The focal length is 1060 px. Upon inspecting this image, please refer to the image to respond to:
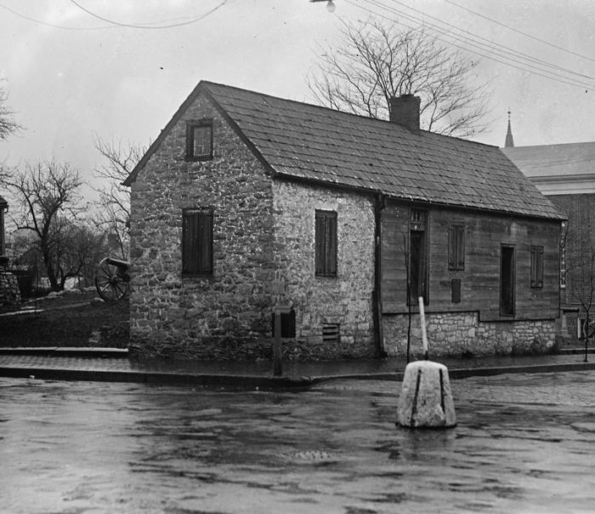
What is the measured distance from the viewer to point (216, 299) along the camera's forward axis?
2509 cm

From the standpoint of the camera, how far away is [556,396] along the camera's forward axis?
56.8ft

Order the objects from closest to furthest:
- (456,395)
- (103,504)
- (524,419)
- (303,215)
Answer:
(103,504), (524,419), (456,395), (303,215)

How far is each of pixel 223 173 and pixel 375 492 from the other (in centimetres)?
1758

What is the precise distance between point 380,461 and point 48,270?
193 feet

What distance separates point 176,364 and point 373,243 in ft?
22.5

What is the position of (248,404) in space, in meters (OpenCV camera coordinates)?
(-0.70, 2.11, 15.16)

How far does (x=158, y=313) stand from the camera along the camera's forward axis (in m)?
26.1

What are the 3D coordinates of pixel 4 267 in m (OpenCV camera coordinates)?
(-13.86, 0.50, 50.25)

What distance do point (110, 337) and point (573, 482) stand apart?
78.7 feet

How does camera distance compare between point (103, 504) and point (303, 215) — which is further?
point (303, 215)

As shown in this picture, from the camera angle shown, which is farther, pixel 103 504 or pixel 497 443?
pixel 497 443

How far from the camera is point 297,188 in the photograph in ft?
82.5

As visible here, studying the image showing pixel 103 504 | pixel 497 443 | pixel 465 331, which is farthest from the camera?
pixel 465 331

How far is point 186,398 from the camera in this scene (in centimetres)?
1611

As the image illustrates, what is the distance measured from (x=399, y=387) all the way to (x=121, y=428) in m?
7.36

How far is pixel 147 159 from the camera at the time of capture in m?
26.4

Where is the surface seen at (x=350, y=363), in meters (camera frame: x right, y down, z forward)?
(1.23, 2.46, 24.52)

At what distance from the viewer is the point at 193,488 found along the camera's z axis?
822cm

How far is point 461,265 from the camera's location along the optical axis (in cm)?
3103

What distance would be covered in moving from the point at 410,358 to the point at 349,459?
18205mm

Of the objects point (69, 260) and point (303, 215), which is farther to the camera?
point (69, 260)

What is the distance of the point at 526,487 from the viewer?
28.0 feet
